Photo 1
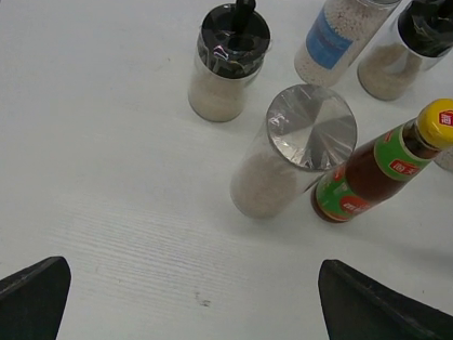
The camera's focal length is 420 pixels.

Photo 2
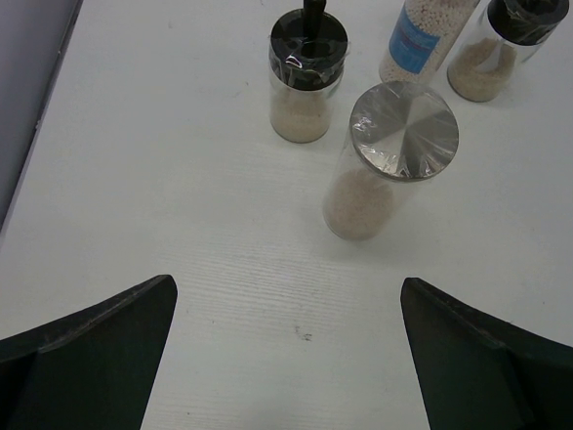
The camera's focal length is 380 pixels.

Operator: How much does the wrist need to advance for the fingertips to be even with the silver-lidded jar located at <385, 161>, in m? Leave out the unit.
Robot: 0.094
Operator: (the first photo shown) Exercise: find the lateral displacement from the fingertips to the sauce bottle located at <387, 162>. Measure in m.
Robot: right by 0.140
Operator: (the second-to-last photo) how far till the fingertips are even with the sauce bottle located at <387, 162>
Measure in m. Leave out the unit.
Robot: 0.154
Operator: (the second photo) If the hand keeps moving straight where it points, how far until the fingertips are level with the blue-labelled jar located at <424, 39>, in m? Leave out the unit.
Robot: 0.273
